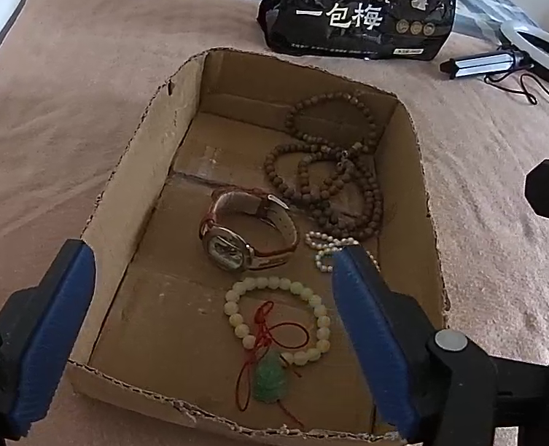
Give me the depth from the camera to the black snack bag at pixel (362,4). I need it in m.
0.455 metres
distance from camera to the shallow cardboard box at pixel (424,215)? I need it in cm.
25.9 centimetres
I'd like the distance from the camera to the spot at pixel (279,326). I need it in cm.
25.1 centimetres
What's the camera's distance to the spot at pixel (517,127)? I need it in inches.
18.9 inches
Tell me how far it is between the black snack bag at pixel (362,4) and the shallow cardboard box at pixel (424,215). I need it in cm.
30.8 centimetres
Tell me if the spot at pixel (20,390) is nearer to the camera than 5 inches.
Yes
